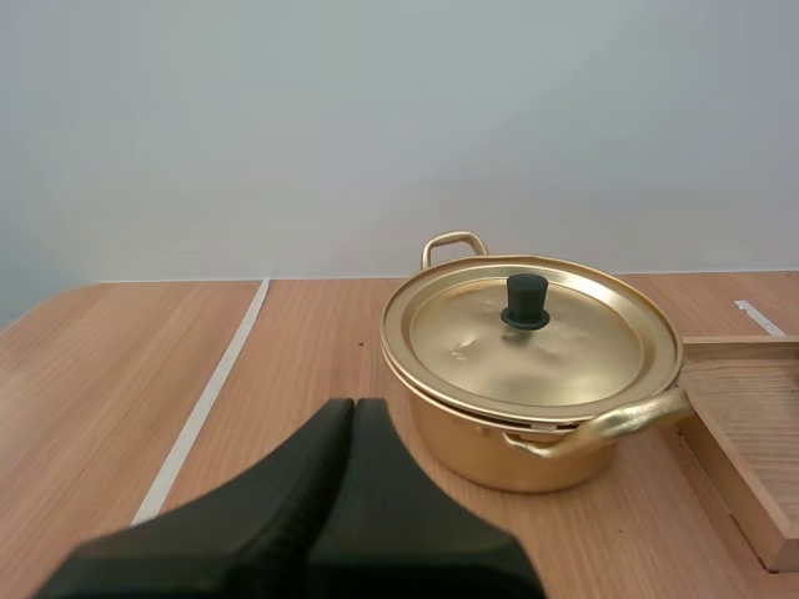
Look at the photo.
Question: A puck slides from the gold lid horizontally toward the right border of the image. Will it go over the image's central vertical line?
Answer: No

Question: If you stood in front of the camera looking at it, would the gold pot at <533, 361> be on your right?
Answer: No

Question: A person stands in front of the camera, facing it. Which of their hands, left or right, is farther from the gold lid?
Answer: Right

